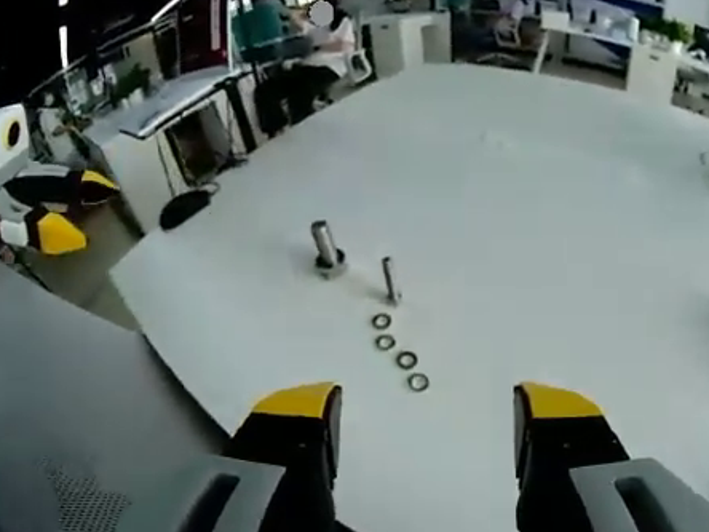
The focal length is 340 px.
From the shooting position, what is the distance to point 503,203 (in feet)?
1.356

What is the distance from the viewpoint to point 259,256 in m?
0.435

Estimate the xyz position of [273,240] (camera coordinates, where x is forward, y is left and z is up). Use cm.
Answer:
(45.3, 11.0, 3.3)

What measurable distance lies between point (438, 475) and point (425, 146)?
513 millimetres

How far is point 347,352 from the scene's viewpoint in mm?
309

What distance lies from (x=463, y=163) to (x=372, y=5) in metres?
5.573

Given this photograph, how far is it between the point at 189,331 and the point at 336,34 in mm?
2465

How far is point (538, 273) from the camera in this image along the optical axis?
0.320 meters

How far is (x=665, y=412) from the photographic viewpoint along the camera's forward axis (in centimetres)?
17.6

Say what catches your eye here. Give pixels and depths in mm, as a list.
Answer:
- thin threaded stud (390, 280): 314 mm
- bench (564, 205): 387 mm

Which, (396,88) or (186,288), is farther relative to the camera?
(396,88)

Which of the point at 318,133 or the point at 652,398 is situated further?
the point at 318,133

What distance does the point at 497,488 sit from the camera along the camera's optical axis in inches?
7.58

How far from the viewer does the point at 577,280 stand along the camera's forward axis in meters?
0.301

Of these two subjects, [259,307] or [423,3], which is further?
[423,3]

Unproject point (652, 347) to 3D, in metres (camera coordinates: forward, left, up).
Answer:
(0.222, -0.275, -0.086)

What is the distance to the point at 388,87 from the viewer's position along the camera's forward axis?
2.869ft

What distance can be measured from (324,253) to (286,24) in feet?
8.356
